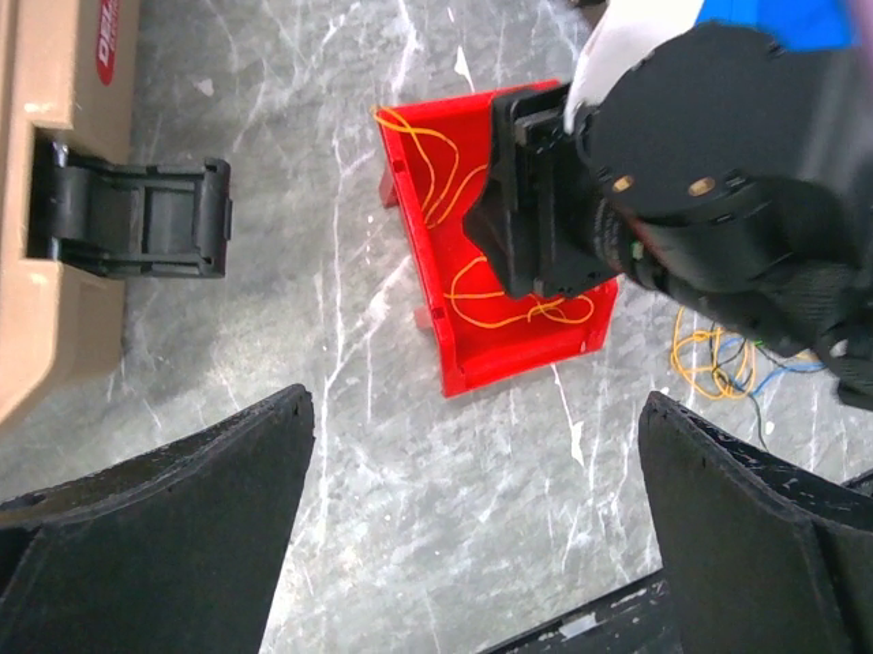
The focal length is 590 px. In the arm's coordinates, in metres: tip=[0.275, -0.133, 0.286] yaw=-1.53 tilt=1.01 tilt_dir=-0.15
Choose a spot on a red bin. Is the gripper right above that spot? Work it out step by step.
Red bin: pixel (510, 348)
Going straight down, the gripper lands at: (377, 388)
Offset right in the picture ≈ 0.083 m
Offset up in the picture ≈ 0.028 m
Picture right, in the arm's axes = (cos(yaw), sin(yaw)) = (cos(-1.53), sin(-1.53)) = (0.041, -0.999)
Picture up, in the arm's axes = (-sin(yaw), cos(yaw)) = (0.999, 0.041)
Move = offset right × picture right + offset up × picture up = 0.083 × (0.041, -0.999) + 0.028 × (0.999, 0.041) = (0.031, -0.082) m
Goal = tip + move = (0.275, -0.133) + (0.031, -0.082) = (0.306, -0.215) m
Length of the move = √(0.031² + (-0.082)²) = 0.088 m
Lined up (within 0.02 m)? 0.088 ≥ 0.02, so no
